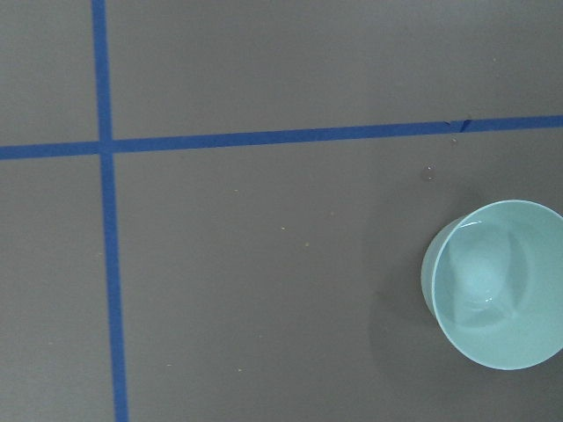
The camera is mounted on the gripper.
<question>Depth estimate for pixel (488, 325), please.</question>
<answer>13.0 in</answer>
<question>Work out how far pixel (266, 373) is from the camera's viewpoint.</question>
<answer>12.8 in</answer>
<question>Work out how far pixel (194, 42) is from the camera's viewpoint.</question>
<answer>12.4 in</answer>
